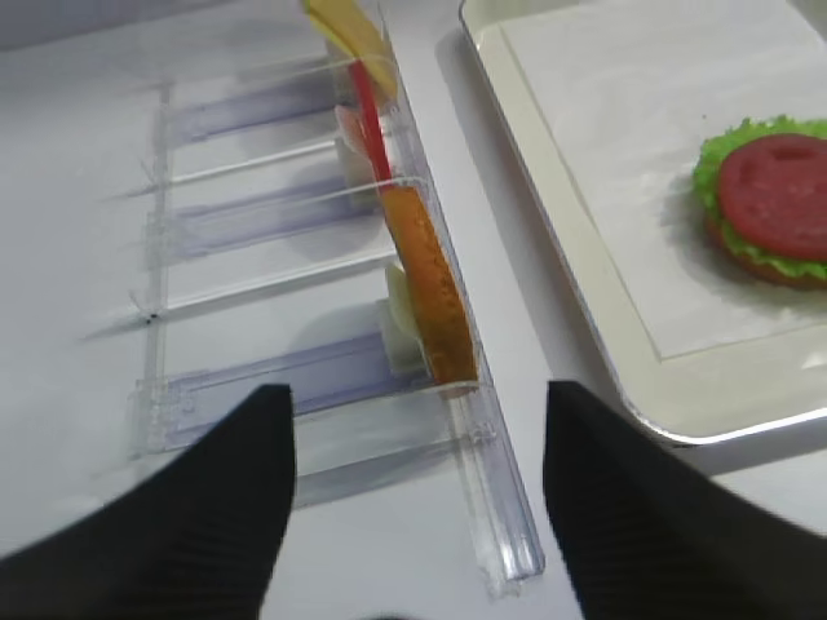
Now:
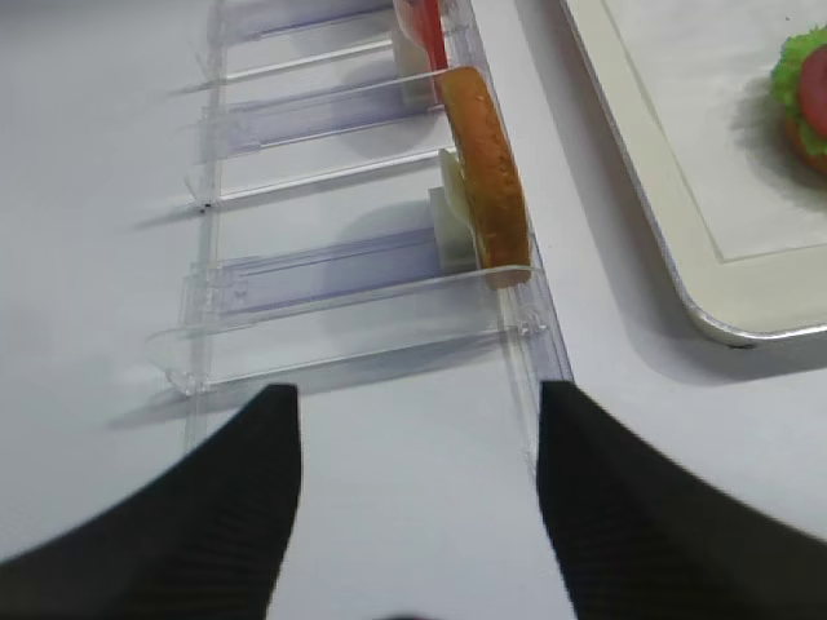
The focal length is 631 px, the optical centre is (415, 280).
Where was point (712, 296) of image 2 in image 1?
[654, 394]
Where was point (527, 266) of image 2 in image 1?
[476, 382]
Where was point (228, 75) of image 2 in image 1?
[174, 178]
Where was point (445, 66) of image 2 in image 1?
[387, 173]
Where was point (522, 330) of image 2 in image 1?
[474, 438]
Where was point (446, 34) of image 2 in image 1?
[388, 135]
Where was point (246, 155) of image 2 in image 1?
[192, 261]
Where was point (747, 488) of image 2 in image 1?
hidden
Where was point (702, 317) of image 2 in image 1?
[643, 421]
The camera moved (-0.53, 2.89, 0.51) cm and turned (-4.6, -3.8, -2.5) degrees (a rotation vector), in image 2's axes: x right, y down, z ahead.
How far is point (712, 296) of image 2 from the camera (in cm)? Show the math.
Same point in image 1: (654, 394)
Lens distortion: small
Without the rotation = (654, 394) rotated by (4.6, 3.8, 2.5) degrees = (696, 356)
Shift in y = 356 - 296 = 60 px
Pixels from centre = 356 - 280 = 76 px
Depth = (focal length * move down - pixels from centre * move ahead) / shift = (631 * 2.89 - 76 * 0.51) / 60 = (1823.59 - 38.76) / 60 = 1784.83 / 60 = 29.7 cm
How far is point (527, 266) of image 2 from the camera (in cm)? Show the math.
Same point in image 1: (476, 382)
Lens distortion: small
Without the rotation = (476, 382) rotated by (4.6, 3.8, 2.5) degrees = (514, 335)
Shift in y = 335 - 266 = 69 px
Pixels from centre = 335 - 280 = 55 px
Depth = (focal length * move down - pixels from centre * move ahead) / shift = (631 * 2.89 - 55 * 0.51) / 69 = (1823.59 - 28.05) / 69 = 1795.54 / 69 = 26.0 cm
